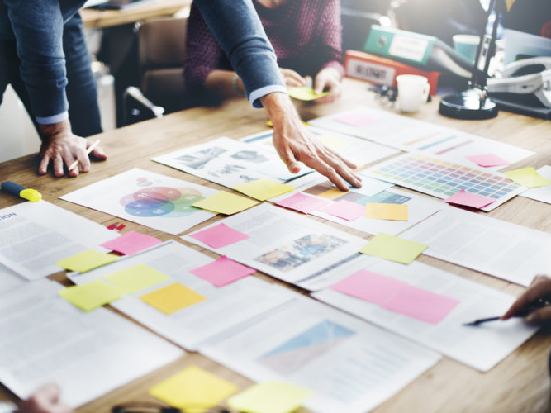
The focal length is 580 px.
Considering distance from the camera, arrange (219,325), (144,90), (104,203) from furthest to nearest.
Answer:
(144,90)
(104,203)
(219,325)

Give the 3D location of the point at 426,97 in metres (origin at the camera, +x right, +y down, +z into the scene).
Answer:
(0.51, -0.37, 1.96)

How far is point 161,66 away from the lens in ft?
8.16

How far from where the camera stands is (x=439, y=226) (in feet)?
3.84

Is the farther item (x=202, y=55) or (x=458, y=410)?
(x=202, y=55)

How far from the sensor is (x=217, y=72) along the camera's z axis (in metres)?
2.00

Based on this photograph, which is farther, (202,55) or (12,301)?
(202,55)

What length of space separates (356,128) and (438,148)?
255mm

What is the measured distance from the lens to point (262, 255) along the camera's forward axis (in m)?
1.05

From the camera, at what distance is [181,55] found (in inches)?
98.3

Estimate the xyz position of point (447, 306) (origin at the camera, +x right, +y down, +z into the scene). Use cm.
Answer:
(27, 16, 91)

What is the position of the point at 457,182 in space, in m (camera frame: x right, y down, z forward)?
(0.43, -0.06, 1.38)

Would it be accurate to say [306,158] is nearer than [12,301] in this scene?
No

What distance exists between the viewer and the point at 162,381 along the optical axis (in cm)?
75

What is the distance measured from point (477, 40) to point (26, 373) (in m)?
1.96

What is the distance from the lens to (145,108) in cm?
232

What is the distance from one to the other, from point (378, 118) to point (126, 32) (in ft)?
7.70

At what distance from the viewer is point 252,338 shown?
828mm

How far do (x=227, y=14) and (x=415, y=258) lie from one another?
0.84m

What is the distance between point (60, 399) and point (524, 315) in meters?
0.67

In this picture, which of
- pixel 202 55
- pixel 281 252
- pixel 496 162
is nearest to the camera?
pixel 281 252

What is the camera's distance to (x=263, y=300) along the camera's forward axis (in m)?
0.92

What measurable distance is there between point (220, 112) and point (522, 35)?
1060 mm
